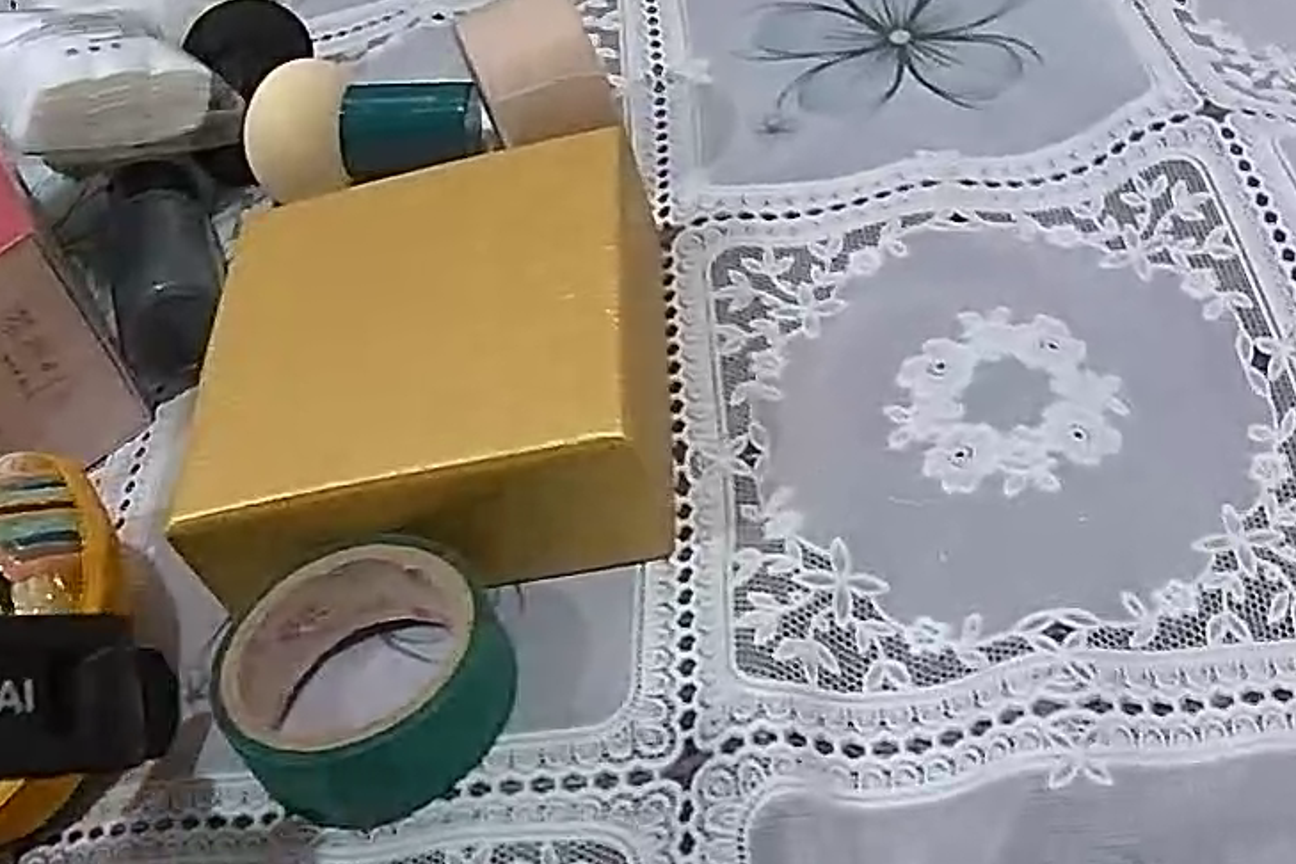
Is the green tape roll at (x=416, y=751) too broad to fit between fingers with a 4.1 inches opening?
nope

Which way sideways should the gold box at (x=436, y=351) move so that it sits halfway across the photo horizontally?
right

Holding the camera still, in which sideways direction must the green tape roll be moved to be centred in the image?
right

To reach the gold box at (x=436, y=351) in this image, which way should the green tape roll go vertically?
up

